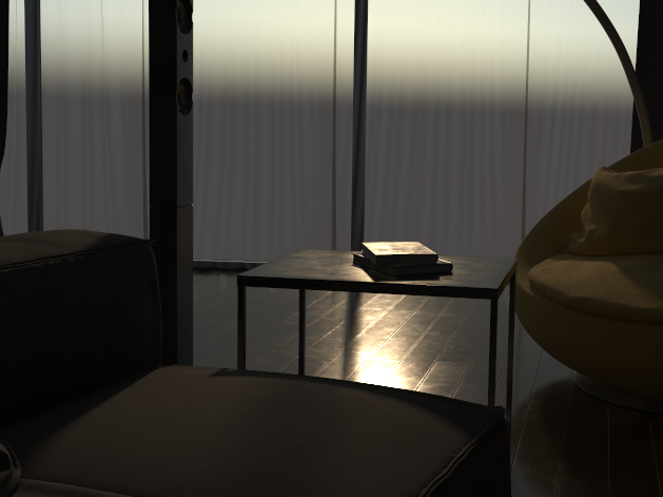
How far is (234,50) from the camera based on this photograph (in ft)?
17.7

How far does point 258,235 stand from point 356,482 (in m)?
4.18

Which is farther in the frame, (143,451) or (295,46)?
(295,46)

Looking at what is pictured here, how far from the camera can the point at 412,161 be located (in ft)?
17.5

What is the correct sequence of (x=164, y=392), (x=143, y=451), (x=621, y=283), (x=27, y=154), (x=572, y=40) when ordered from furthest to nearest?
1. (x=27, y=154)
2. (x=572, y=40)
3. (x=621, y=283)
4. (x=164, y=392)
5. (x=143, y=451)

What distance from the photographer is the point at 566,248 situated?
3594 mm

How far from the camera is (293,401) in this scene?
166cm

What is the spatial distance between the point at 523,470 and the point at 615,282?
0.79 metres

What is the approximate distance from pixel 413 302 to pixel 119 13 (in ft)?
7.96

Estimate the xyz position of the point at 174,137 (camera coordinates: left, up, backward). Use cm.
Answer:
(38, 28, -241)

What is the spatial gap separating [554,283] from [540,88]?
7.61 ft

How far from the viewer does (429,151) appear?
17.4 feet

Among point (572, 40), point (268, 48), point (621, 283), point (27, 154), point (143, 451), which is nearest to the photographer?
point (143, 451)

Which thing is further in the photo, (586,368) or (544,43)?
(544,43)

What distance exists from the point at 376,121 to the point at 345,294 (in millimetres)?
1068

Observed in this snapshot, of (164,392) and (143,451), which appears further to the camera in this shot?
(164,392)

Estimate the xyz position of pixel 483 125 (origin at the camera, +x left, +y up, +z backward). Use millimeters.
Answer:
(-857, 704, -5228)

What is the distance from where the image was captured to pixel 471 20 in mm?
5125

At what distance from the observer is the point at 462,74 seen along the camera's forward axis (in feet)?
17.1

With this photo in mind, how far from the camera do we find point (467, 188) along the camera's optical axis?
5.27m

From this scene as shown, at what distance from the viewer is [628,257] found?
3.21 m

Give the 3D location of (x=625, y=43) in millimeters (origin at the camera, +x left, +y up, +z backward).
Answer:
(-1639, 1151, -4992)

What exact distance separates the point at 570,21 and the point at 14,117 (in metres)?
3.25
